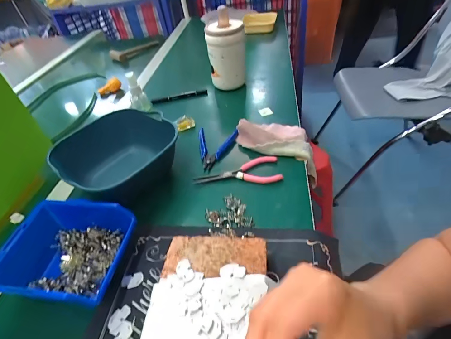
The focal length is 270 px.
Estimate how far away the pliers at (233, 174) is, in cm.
43.8
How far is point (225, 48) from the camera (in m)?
0.574
